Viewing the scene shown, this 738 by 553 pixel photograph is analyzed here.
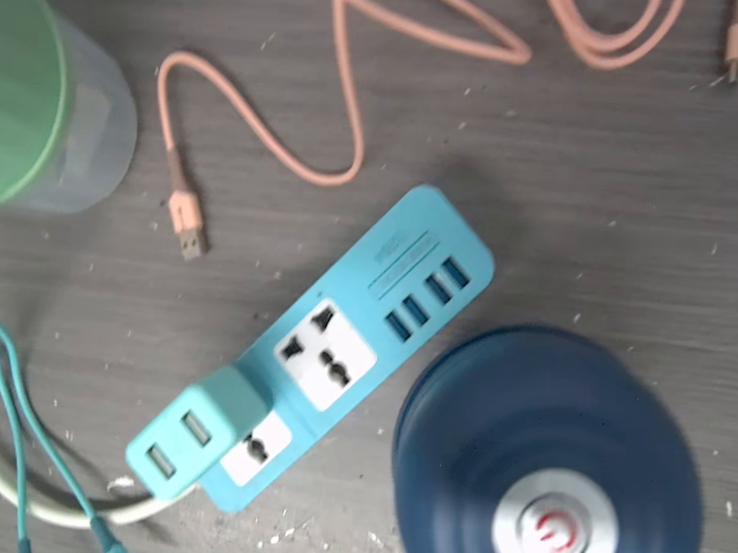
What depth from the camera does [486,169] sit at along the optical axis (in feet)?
0.787

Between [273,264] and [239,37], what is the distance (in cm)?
10.2

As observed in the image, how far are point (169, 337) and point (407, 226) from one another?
13.4 cm

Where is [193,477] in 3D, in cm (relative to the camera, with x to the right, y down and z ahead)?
(-6.1, 6.6, 17.7)

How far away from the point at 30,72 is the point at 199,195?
0.273 ft

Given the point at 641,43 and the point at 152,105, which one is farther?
the point at 152,105

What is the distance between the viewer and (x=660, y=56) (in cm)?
23.0

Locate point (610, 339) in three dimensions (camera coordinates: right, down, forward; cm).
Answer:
(10.8, 2.7, 22.9)

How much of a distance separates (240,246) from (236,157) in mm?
40

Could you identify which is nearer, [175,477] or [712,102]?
[175,477]

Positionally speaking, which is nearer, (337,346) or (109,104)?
(337,346)

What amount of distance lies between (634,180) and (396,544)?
19.0cm

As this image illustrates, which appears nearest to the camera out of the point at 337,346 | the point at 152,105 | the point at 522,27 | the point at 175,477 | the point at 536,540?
the point at 536,540

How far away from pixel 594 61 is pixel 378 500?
0.681 ft

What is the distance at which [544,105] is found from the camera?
9.33 inches

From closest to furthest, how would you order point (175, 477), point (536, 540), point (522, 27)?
point (536, 540), point (175, 477), point (522, 27)

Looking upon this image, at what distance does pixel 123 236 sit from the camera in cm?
26.7

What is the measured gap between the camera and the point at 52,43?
0.204 m

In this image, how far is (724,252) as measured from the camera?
0.223 meters

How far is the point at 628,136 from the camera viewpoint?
231 mm

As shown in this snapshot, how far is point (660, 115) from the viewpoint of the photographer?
229mm

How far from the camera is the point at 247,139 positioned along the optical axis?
0.258m

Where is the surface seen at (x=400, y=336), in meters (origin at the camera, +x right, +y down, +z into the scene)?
(0.013, 0.024, 0.213)
